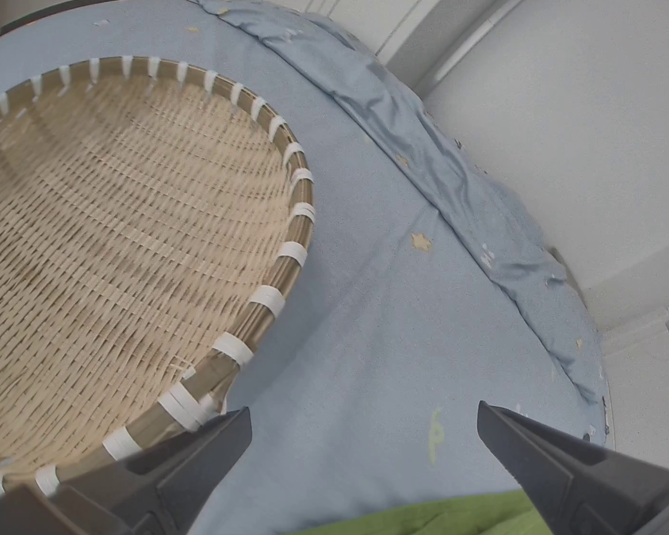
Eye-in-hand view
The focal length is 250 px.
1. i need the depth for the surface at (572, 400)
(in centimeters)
38.3 cm from the camera.
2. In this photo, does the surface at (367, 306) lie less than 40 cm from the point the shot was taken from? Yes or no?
yes
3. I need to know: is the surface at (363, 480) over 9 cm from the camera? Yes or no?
yes
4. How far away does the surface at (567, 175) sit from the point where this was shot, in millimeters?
The depth is 924 mm.
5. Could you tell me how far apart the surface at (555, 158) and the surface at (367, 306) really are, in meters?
~1.437 m
